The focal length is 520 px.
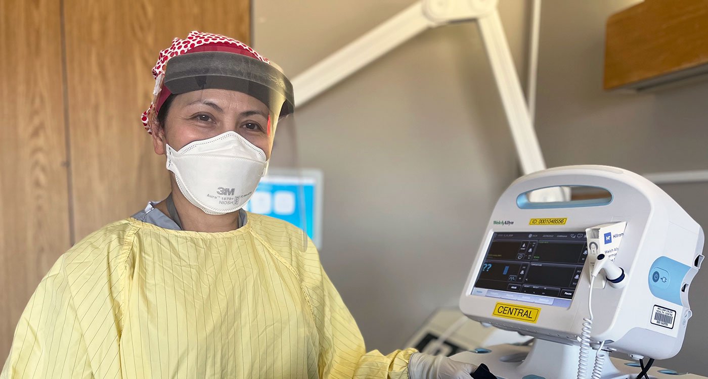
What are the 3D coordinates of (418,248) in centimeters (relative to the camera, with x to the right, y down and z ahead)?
(27, 25, 222)

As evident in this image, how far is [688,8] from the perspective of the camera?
4.24 ft

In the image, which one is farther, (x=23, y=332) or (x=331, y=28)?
(x=331, y=28)

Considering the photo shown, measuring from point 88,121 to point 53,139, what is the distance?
132 millimetres

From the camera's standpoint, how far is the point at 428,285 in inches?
88.0

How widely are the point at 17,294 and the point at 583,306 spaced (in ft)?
6.10

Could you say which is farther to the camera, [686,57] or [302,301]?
[686,57]

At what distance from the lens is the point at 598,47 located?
181 centimetres

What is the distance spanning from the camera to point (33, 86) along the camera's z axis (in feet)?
5.91

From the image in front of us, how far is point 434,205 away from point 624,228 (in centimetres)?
144

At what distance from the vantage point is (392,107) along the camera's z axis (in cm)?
216

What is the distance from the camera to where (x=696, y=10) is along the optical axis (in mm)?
1266

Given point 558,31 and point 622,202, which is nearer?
point 622,202

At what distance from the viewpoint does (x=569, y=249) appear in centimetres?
87

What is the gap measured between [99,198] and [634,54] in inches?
71.5

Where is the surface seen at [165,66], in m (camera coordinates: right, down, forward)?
(-0.35, -0.23, 0.96)

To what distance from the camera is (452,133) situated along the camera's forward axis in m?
2.24

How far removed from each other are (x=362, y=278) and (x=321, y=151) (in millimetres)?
547

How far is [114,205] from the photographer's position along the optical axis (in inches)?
75.3

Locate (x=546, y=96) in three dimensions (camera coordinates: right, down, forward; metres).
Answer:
(0.78, -0.38, 2.11)

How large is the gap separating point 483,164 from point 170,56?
160cm

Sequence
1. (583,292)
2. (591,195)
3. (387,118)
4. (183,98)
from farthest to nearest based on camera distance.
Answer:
(387,118), (591,195), (183,98), (583,292)

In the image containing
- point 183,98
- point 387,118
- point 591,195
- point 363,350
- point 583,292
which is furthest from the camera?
point 387,118
